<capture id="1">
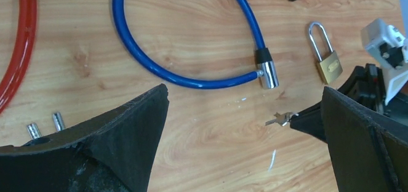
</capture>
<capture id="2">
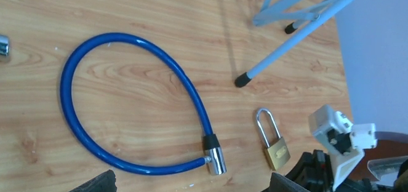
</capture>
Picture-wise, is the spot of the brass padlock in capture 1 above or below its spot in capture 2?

above

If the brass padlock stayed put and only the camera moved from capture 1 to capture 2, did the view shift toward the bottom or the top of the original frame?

the top

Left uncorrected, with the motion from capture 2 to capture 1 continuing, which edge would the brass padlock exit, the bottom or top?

top

